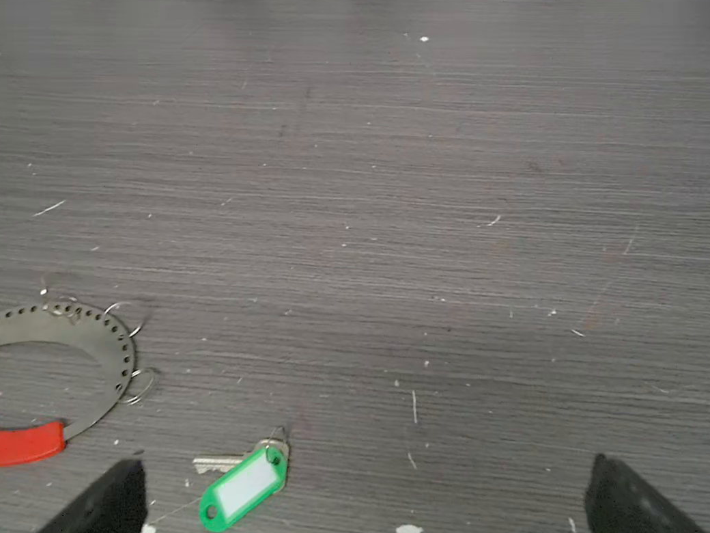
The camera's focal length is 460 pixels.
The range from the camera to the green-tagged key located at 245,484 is 25.9 centimeters.
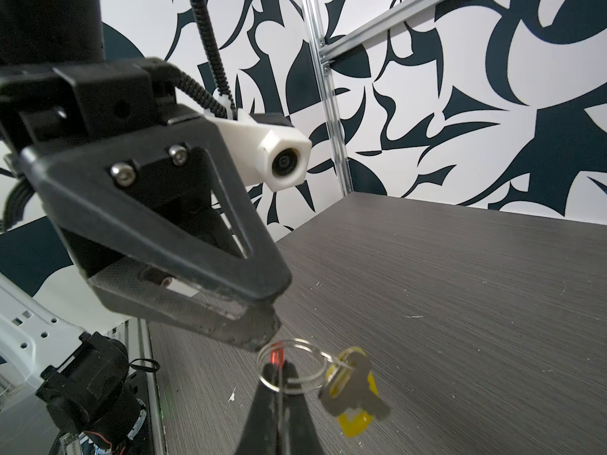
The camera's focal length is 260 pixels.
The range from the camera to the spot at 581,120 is 46.5 centimeters.
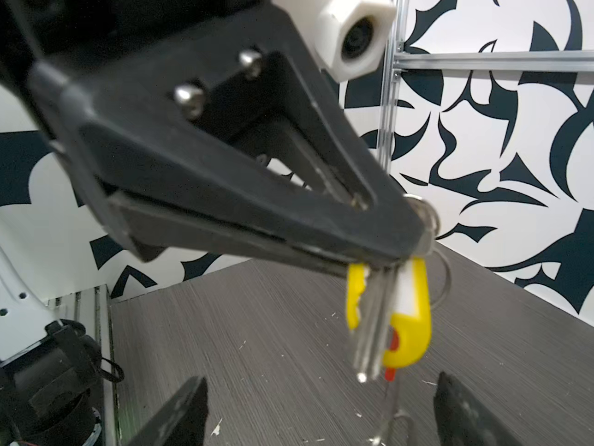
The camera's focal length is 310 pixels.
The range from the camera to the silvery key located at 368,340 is 6.9 centimeters.
